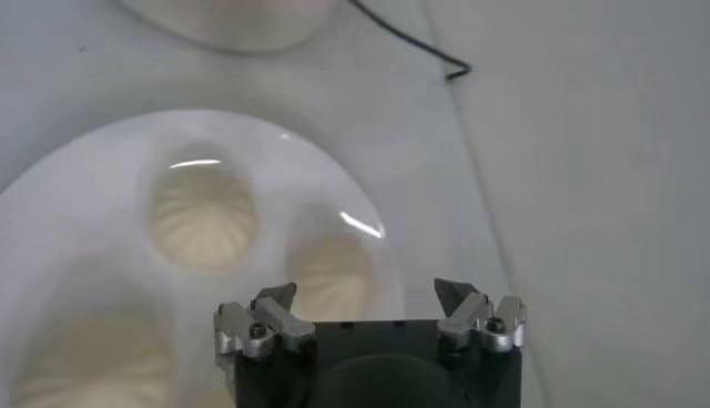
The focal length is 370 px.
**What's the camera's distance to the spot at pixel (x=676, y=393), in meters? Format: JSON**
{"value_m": 0.349}

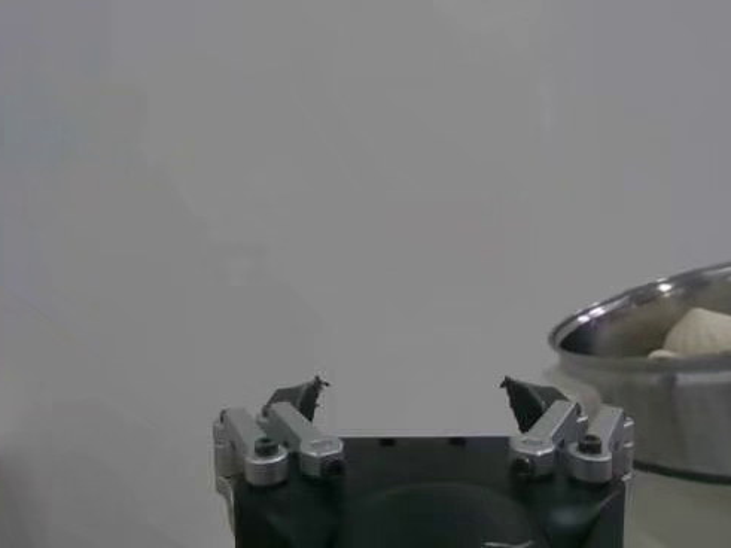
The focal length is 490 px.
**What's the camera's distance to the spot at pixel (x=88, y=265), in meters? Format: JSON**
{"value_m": 0.638}

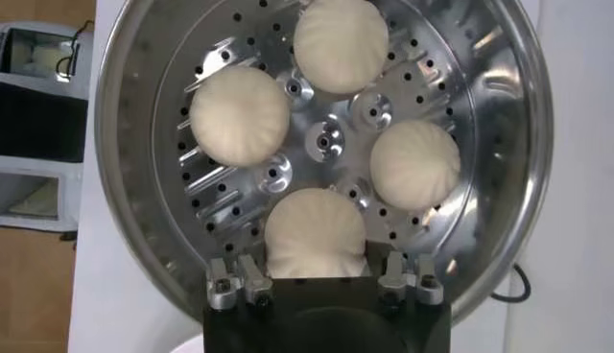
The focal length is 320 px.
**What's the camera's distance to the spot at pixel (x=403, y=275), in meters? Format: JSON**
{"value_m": 0.162}

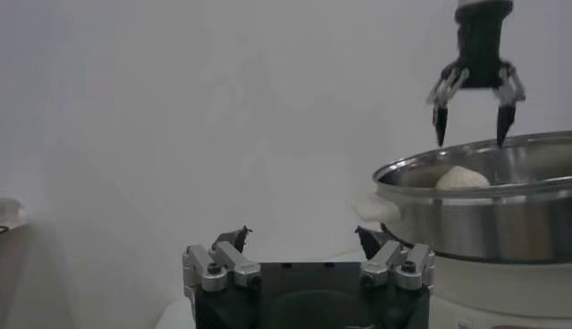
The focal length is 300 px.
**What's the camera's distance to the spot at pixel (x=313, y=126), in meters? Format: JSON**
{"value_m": 0.669}

